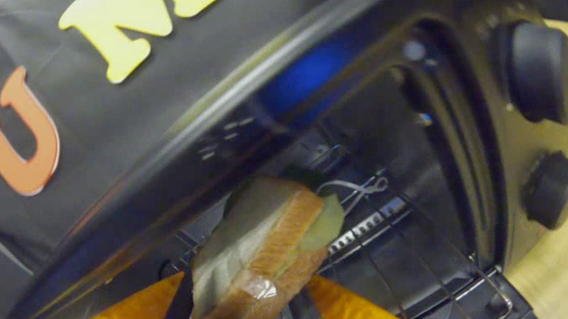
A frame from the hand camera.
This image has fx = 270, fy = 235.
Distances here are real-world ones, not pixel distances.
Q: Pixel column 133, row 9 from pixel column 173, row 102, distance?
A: 261 mm.
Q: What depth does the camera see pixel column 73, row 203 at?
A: 458 mm.
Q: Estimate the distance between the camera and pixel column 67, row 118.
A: 427 mm.
